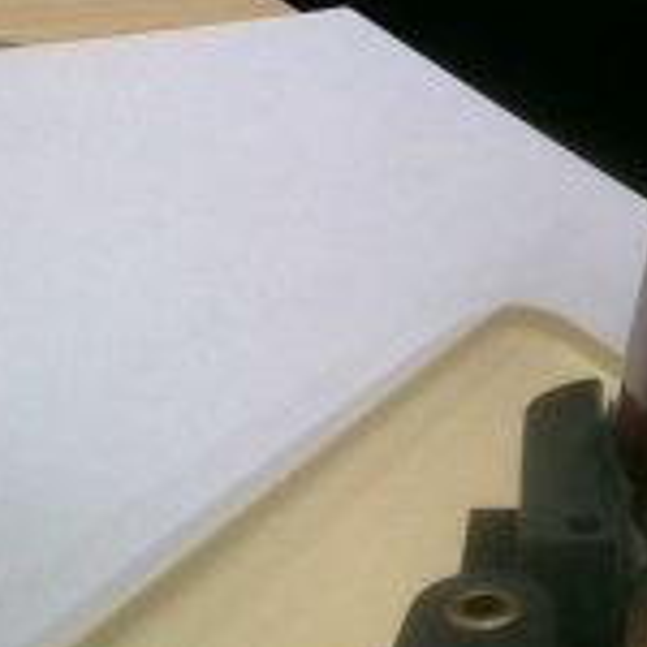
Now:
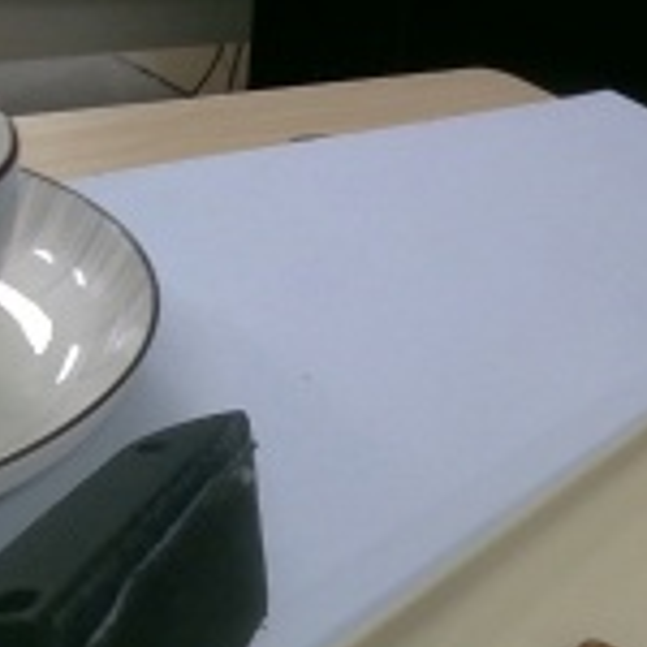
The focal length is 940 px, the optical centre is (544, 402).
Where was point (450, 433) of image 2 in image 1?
[111, 446]
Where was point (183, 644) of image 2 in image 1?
on the gripper
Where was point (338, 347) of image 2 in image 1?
out of view
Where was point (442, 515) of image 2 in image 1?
[89, 551]
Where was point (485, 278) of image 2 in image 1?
[174, 245]
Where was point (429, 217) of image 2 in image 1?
[113, 164]
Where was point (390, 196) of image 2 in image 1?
[66, 134]
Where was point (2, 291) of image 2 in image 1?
out of view
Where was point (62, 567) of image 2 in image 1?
on the gripper
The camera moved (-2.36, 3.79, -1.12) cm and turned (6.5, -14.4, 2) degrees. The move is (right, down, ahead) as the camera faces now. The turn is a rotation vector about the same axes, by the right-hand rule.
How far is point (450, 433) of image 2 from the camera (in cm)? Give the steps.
In image 1: (111, 446)
Lens distortion: small
Without the rotation = (111, 446) rotated by (-6.5, 14.4, -2) degrees = (373, 557)
Parallax in y = 557 − 433 = 124 px
Pixels from centre = 557 − 402 = 155 px
Depth = (focal length × move down − pixels from centre × move ahead) / parallax = (940 × 3.79 − 155 × (-1.12)) / 124 = (3562.6 − (-173.6)) / 124 = 3736.2 / 124 = 30.1 cm
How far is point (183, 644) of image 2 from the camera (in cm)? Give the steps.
In image 1: it moves with the camera, so can't triangulate
Depth by eye ≈ 7.7 cm
